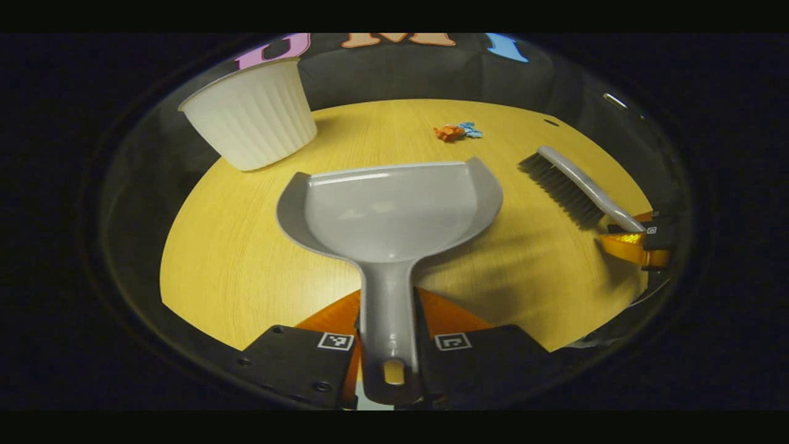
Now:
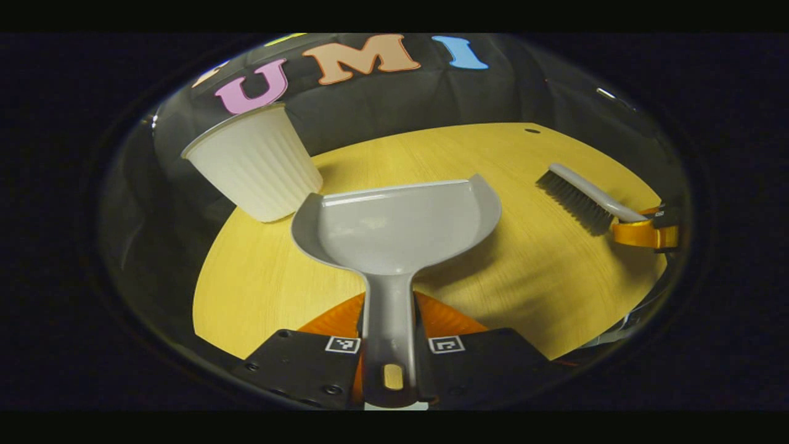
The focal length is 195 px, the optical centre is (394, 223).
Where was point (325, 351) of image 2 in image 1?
on the gripper
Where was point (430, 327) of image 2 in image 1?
on the gripper
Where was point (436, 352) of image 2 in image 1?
on the gripper
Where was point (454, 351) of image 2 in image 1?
on the gripper
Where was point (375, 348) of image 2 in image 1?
on the gripper
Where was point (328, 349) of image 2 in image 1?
on the gripper
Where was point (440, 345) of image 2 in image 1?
on the gripper
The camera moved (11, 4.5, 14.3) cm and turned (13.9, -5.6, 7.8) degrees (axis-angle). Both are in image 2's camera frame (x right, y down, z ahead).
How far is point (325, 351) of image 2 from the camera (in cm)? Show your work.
Same point in image 1: it moves with the camera, so can't triangulate
Depth by eye ≈ 6.2 cm
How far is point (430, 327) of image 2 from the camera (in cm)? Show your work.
Same point in image 1: it moves with the camera, so can't triangulate
Depth by eye ≈ 8.7 cm
